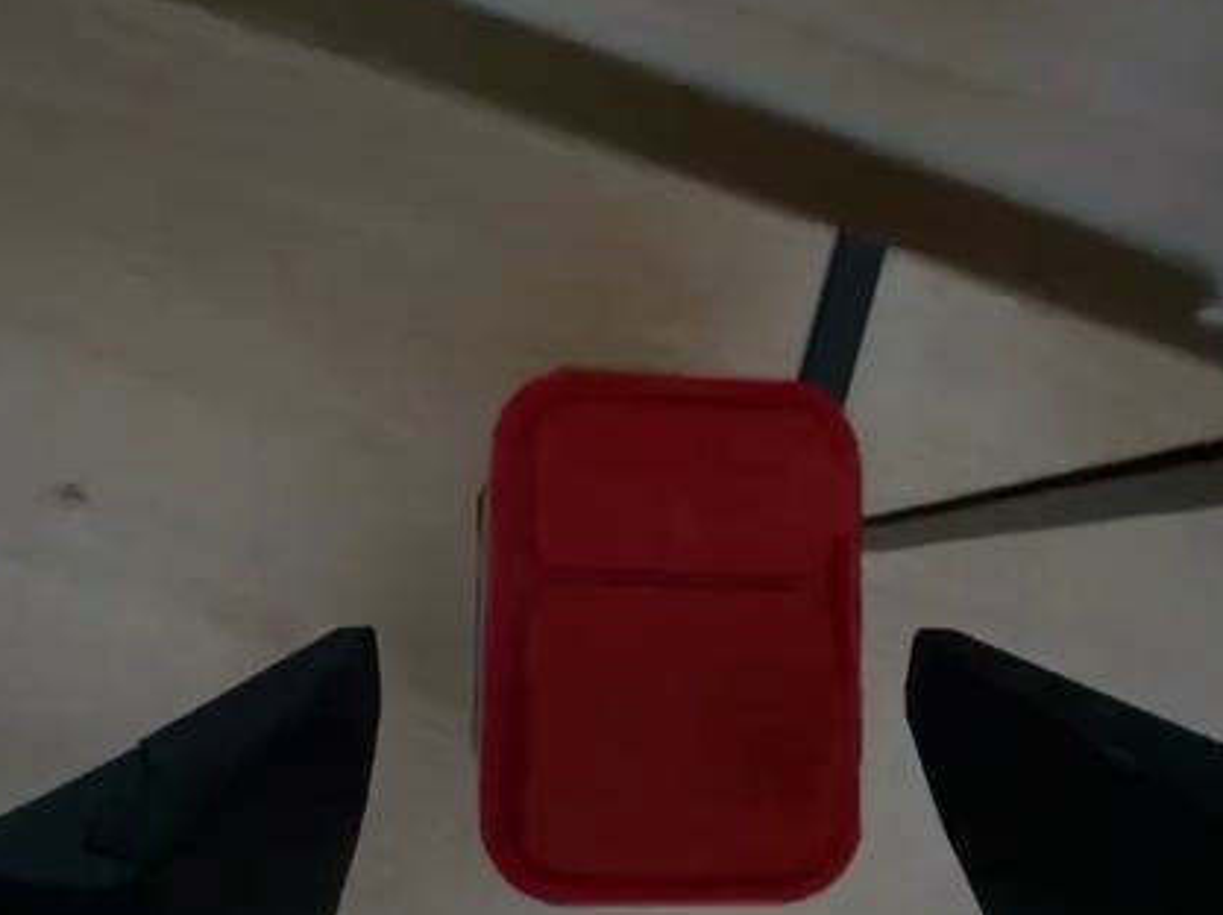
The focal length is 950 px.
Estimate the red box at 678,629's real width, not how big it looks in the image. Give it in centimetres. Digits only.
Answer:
4.6
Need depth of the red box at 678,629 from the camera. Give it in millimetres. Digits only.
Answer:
115
